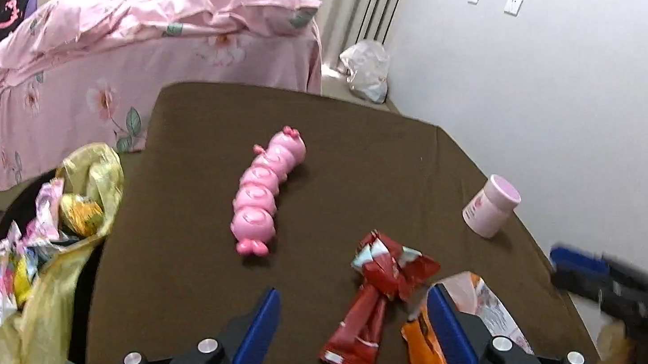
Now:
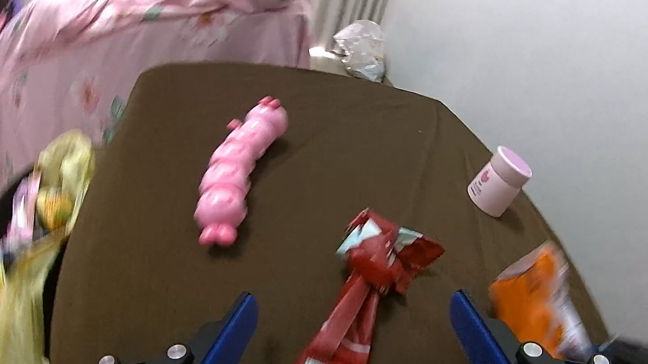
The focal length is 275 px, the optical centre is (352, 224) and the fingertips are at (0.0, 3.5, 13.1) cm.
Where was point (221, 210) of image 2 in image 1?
[252, 228]
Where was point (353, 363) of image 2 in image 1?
[365, 356]
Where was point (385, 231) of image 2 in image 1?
[391, 249]
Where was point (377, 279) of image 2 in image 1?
[384, 288]
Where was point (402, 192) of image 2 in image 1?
[406, 216]
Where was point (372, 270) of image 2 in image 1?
[381, 281]
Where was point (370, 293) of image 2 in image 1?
[378, 299]
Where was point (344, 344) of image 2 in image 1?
[358, 340]
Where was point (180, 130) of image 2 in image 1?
[207, 150]
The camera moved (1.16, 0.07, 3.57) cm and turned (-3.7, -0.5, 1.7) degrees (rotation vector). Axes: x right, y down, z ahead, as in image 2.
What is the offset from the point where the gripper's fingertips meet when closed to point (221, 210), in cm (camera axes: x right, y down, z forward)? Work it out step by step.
Match in image 1: (252, 228)
Lens distortion: too large to triangulate
Depth ≈ 15.1 cm
Right of the camera ≈ -7.8 cm
Down from the camera ≈ -0.8 cm
From the fingertips = (right, down, depth) - fingertips = (-7.8, -0.8, 15.1) - (0.0, 3.5, 13.1) = (-7.8, -4.3, 2.0) cm
Would closing now pinch that exact spot? no
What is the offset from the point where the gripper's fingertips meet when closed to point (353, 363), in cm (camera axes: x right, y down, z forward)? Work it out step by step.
Match in image 1: (365, 356)
Lens distortion: significant, but it mostly cancels in the depth
With the camera's turn undone = (365, 356) rotated by (3.7, 0.5, -1.7) degrees = (371, 334)
Shift in y = 334 - 363 = -29 px
Pixels from centre = 334 - 224 = 110 px
Depth = (focal length * move down - pixels from centre * move ahead) / shift = (275 * 0.07 - 110 * 3.57) / (-29) = (19.25 - 392.7) / (-29) = -373.45 / (-29) = 12.9 cm
Right of the camera ≈ 0.1 cm
Down from the camera ≈ 7.2 cm
From the fingertips = (right, down, depth) - fingertips = (0.1, 7.2, 12.9) - (0.0, 3.5, 13.1) = (0.1, 3.7, -0.2) cm
Would closing now pinch that exact spot? no
